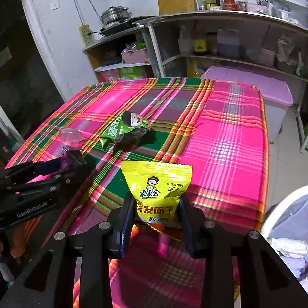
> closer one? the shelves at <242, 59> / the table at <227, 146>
I'd say the table.
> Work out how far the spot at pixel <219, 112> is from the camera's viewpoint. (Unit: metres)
Depth: 0.217 metres.
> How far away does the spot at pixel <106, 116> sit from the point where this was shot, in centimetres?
I'd estimate 29.4 centimetres.
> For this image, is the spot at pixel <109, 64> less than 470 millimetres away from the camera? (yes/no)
no
